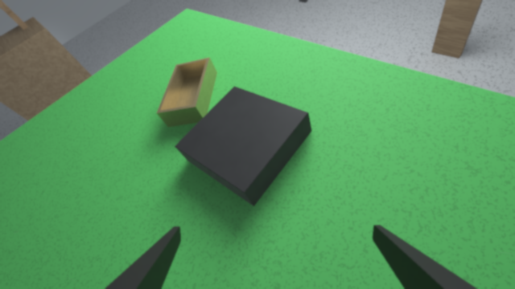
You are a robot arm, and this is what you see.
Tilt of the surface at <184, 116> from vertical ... 0°
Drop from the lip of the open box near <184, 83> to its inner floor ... 35 mm
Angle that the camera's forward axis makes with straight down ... 40°
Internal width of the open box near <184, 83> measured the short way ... 70 mm
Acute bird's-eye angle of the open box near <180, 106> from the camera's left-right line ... 86°
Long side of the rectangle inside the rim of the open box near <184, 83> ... 135 mm
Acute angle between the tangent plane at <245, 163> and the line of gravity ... 90°
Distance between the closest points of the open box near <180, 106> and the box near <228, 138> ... 38 mm
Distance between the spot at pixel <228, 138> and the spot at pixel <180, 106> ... 201 mm
